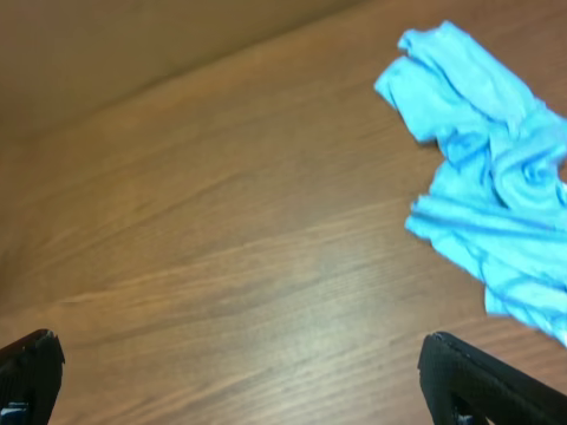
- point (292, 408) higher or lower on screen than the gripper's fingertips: lower
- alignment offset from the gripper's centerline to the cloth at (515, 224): 297 mm right, 114 mm down
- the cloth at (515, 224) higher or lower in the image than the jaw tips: higher
